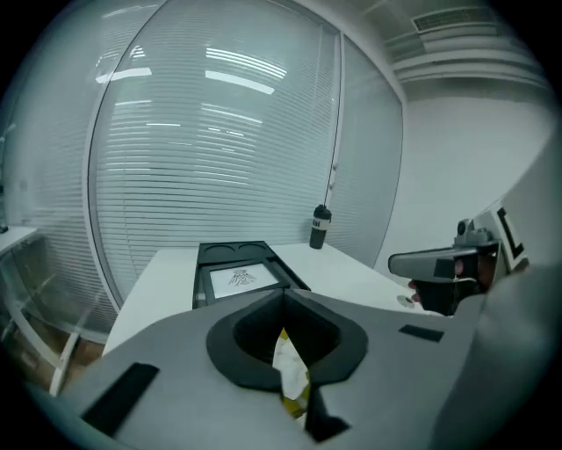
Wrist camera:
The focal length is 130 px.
Prompt: Distance from camera: which is greater, the surface at (232, 267) or the surface at (209, 169)?
Response: surface at (209, 169)

Prompt: In three-dimensional space, how far apart are the surface at (209, 169) and the surface at (239, 156) in cm?
Response: 11.8

Prompt: which of the surface at (225, 156) and the surface at (398, 181) does the camera see from farther away
Response: surface at (398, 181)

Prompt: distance from camera to the surface at (175, 305) in cm?
Response: 20.4

